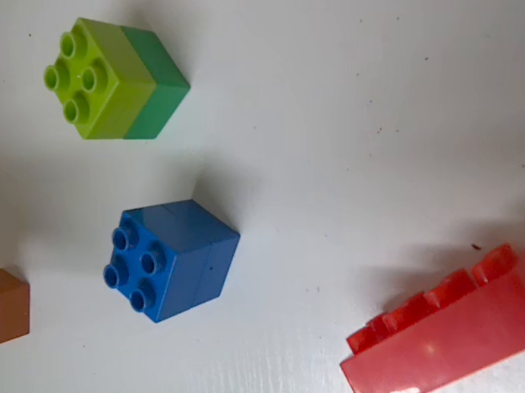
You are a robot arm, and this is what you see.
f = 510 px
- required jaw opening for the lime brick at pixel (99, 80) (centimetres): 3.5
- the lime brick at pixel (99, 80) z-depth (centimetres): 19.1
